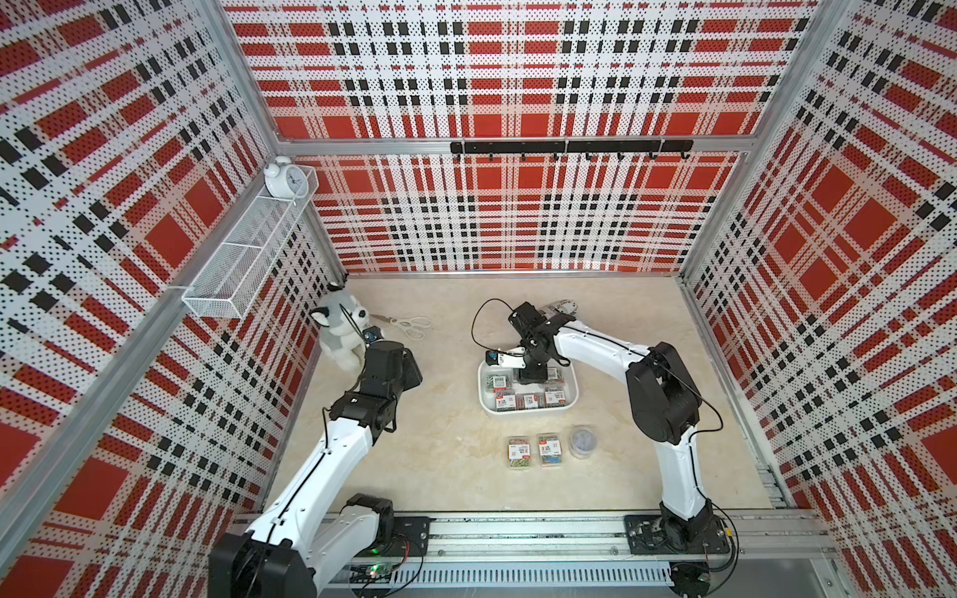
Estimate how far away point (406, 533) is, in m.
0.75
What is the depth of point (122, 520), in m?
0.55
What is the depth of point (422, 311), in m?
1.16
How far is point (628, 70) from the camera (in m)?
0.81
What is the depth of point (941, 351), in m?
0.56
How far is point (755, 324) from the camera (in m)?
0.96
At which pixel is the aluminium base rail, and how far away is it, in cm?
(483, 534), 76.1 cm
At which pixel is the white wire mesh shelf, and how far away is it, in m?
(227, 286), 0.696 m
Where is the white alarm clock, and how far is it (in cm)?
(281, 179), 81.0 cm
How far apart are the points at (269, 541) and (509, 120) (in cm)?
90.7
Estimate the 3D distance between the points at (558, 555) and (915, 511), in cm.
60.1
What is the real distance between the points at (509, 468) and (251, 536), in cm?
53.3
